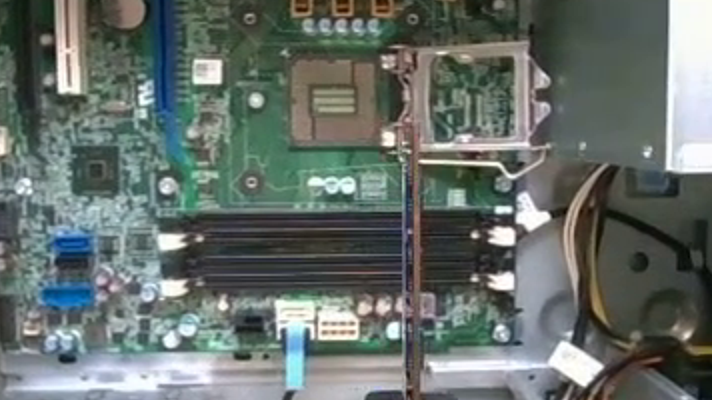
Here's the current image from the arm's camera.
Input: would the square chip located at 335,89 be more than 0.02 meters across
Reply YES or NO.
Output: YES
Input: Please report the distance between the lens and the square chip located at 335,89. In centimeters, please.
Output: 36.4 centimeters
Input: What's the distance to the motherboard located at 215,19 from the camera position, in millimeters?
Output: 360 millimeters
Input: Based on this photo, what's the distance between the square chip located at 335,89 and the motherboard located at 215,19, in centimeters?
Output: 6.3 centimeters
